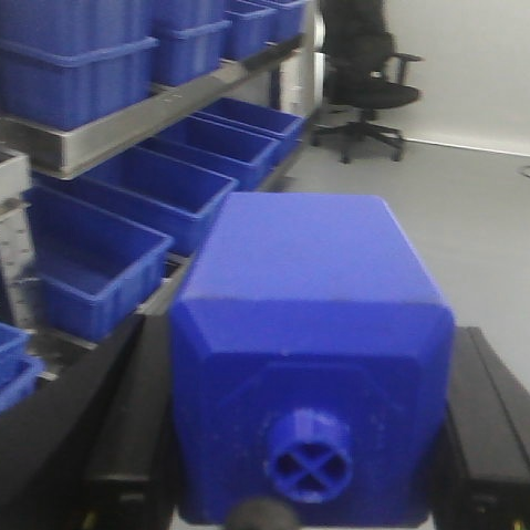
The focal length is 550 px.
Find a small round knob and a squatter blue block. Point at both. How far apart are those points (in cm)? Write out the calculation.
Small round knob: at (308, 465), depth ≈ 8.3 cm
Squatter blue block: at (308, 277), depth ≈ 9.5 cm
Gap in the image plane ≈ 2.8 cm
Depth gap = 9.5 − 8.3 = 1.2 cm
Distance = √(gap in the image plane² + depth gap²) = √(2.8² + 1.2²) = 3.0 cm
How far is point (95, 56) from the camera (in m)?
1.135
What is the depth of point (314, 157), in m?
3.267
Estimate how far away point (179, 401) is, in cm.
8.7
